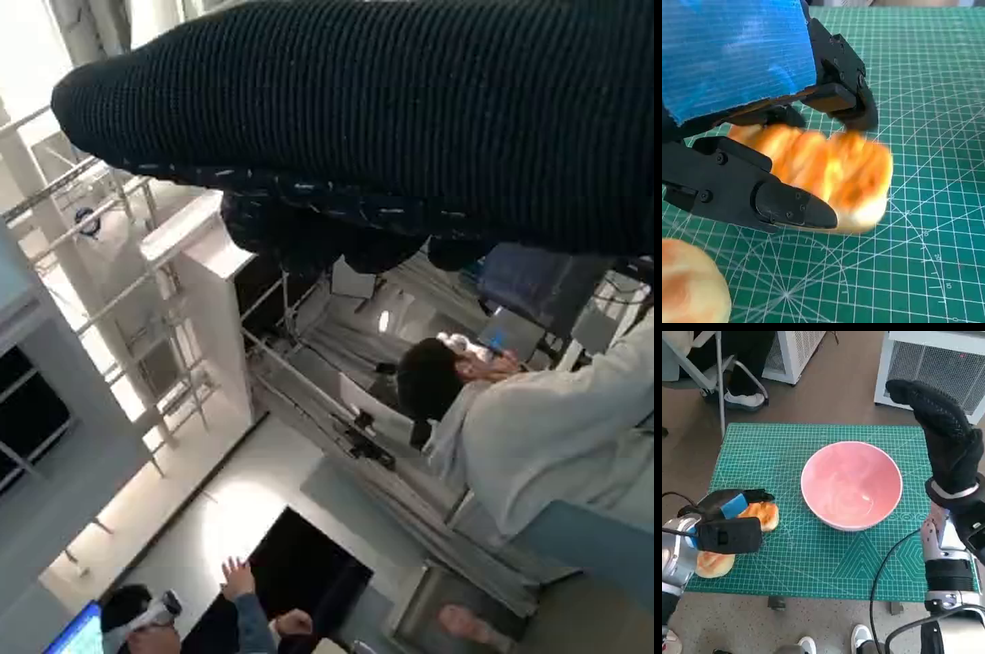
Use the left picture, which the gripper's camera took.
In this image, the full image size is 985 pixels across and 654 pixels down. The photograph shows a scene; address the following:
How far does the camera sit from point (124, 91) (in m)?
0.082

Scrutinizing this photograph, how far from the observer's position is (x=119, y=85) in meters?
0.083

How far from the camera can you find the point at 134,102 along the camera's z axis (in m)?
0.082

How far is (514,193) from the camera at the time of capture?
6.6 cm

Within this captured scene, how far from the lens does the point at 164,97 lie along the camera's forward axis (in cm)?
7.9
